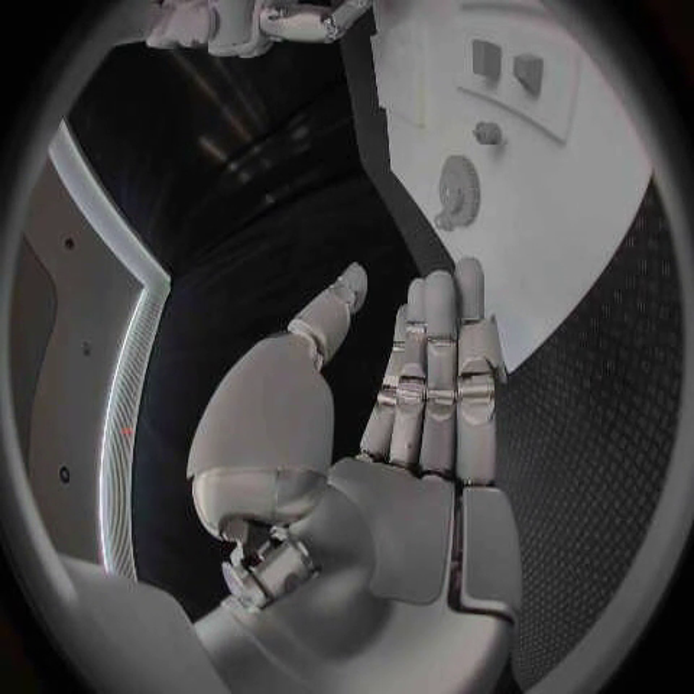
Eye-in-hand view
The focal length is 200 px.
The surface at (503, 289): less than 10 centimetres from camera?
Nope
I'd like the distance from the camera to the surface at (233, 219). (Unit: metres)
1.092 metres
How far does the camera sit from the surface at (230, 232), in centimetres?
115.5 centimetres
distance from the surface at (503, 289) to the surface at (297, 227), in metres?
1.118 metres
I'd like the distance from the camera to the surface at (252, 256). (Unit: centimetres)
104.5 centimetres
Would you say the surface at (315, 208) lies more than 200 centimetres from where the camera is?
Nope
